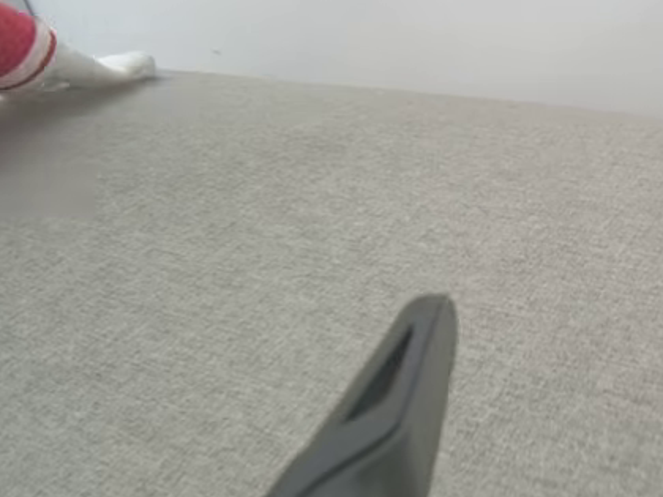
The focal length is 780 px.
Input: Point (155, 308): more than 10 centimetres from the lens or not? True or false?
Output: True
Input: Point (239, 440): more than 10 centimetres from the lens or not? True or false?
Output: True
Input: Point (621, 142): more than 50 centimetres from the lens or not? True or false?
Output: False
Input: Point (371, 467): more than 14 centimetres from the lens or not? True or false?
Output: False
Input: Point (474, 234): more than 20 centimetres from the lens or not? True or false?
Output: True
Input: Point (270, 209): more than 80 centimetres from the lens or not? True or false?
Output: False
